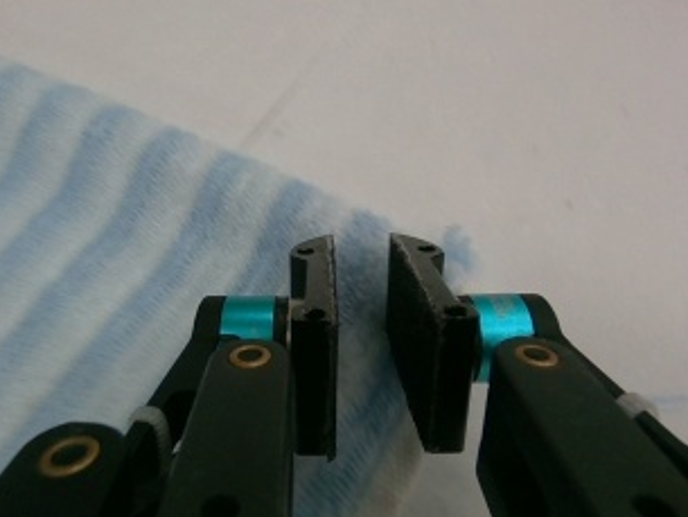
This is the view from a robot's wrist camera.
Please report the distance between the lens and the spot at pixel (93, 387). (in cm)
about 9.4 centimeters
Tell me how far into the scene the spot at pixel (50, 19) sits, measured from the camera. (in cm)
about 18.7 centimeters
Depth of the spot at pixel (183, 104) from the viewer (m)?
about 0.160 meters
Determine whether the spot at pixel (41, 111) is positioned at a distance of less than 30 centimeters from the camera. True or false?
true
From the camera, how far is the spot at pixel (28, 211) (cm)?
about 12.6 centimeters
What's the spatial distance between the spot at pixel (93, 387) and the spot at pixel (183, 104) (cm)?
about 10.1 centimeters
